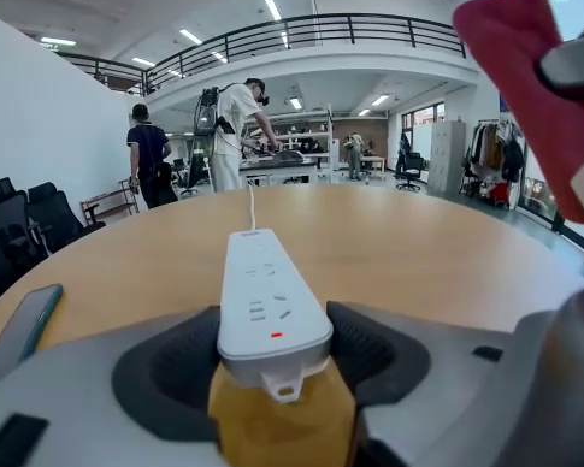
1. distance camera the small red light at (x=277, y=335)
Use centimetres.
From where the picture was taken, the small red light at (x=277, y=335) is about 7.8 cm away.
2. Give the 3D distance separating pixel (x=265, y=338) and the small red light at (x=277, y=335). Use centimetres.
Pixel (x=265, y=338) and the small red light at (x=277, y=335) are 0.6 cm apart.
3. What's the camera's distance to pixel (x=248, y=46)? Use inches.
Pixel (x=248, y=46) has a depth from the camera of 106.4 in.
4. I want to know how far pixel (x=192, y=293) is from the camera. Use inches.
The camera sees pixel (x=192, y=293) at a depth of 7.2 in.
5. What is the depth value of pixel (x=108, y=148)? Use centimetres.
The range from the camera to pixel (x=108, y=148) is 168.2 cm.
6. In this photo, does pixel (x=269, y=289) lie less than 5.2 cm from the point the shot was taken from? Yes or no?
No
